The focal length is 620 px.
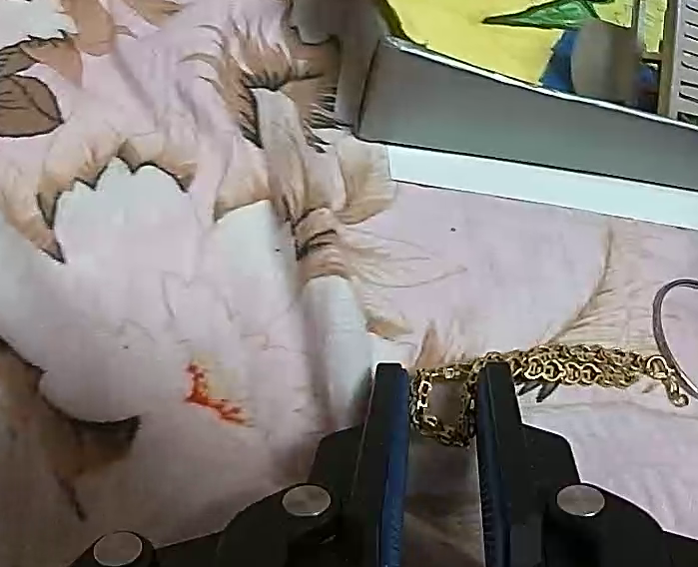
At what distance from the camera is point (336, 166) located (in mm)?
161

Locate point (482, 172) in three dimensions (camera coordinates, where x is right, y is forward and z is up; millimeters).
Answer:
(39, 174, 32)

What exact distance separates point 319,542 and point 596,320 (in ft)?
0.340

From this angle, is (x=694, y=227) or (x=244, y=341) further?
(x=694, y=227)

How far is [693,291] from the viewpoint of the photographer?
164 mm

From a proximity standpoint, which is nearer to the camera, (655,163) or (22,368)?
(22,368)

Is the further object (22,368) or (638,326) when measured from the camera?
(638,326)

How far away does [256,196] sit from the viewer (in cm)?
14.6

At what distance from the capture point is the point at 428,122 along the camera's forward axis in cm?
16.5

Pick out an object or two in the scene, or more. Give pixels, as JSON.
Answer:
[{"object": "gold chain", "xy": [563, 368]}]

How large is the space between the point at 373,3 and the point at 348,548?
0.130m

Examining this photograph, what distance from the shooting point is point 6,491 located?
9.7 centimetres

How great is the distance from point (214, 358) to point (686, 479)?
111 millimetres

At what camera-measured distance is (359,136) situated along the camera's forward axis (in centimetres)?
17.1

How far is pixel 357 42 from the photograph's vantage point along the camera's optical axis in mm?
166

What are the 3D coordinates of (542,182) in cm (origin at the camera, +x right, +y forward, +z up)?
(5.8, 17.7, 3.0)

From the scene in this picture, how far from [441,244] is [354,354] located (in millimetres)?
43

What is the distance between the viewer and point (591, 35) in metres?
0.197
